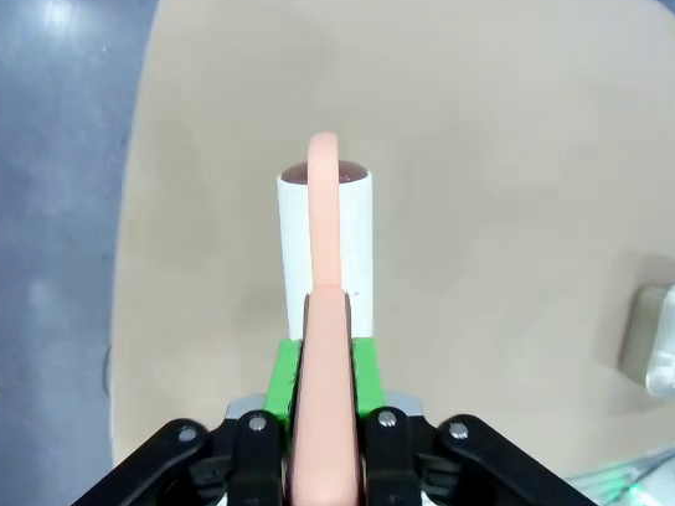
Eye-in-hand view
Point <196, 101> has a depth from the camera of 30.2 centimetres.
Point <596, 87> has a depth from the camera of 39.5 centimetres.
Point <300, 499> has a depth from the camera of 9.2 centimetres.
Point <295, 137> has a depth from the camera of 32.4 centimetres.
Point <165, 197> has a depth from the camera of 30.6 centimetres.
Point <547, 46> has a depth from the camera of 37.4 centimetres.
